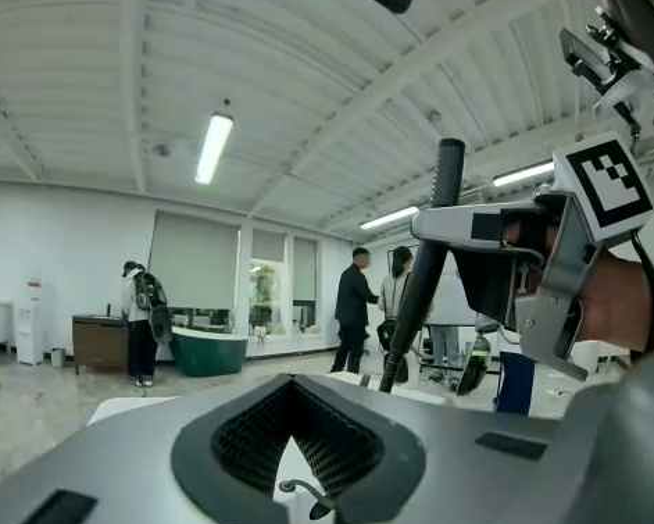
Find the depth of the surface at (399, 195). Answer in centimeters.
approximately 334.9 cm
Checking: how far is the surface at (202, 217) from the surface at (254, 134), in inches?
approximately 79.2 in
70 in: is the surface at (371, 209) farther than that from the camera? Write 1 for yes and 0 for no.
1
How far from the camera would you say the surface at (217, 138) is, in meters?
approximately 1.640 m
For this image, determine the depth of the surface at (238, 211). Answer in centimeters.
approximately 352.7 cm
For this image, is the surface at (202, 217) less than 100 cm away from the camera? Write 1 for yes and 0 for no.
0
